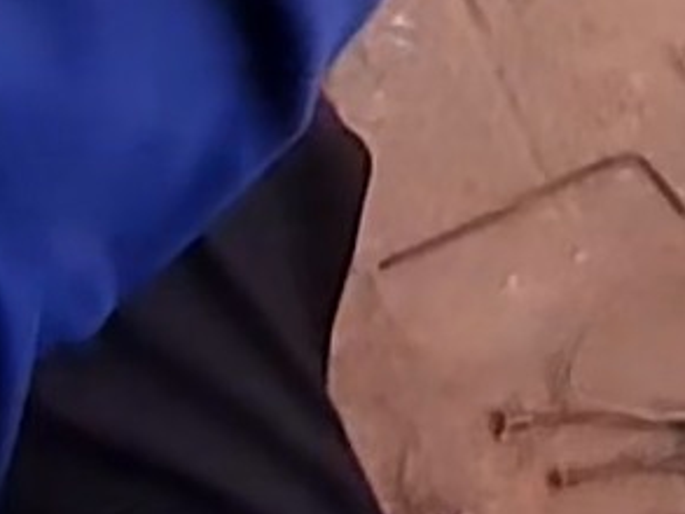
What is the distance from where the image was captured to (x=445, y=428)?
0.874m

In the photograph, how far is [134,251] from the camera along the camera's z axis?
0.412 m

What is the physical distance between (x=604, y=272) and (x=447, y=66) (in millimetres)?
141

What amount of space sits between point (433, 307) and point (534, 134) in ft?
0.362

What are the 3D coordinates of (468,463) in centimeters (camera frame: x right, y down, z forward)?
(7.0, 11.4, 87.4)

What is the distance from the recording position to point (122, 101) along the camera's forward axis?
36.4 centimetres

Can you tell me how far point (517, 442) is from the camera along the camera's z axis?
2.856 ft

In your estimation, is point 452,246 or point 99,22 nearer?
point 99,22

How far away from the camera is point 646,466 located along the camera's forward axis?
86.7 centimetres

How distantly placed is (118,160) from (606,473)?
1.809 ft

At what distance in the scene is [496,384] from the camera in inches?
34.24

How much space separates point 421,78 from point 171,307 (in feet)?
1.361

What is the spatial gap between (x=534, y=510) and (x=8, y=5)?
1.959 ft

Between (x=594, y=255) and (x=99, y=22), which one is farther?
(x=594, y=255)

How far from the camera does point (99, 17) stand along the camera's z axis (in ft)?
1.106

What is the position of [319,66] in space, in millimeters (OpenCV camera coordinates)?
(-5, -44, 370)

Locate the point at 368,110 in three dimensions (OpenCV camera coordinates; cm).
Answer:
(1.4, -8.0, 86.3)

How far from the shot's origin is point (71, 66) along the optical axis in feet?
1.128

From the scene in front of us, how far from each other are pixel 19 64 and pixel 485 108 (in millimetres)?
537

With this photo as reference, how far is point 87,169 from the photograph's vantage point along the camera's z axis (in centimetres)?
37.4
